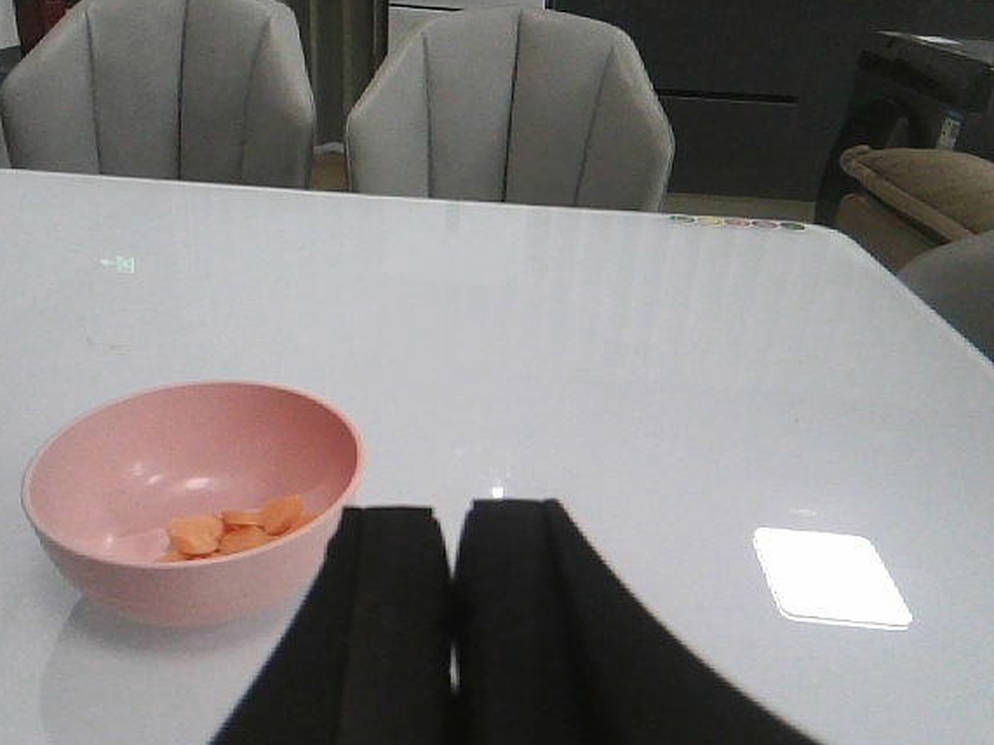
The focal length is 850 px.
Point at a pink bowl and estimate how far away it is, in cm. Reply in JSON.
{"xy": [161, 455], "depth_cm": 41.1}
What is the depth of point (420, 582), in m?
0.109
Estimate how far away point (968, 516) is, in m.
0.453
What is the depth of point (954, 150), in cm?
163.9
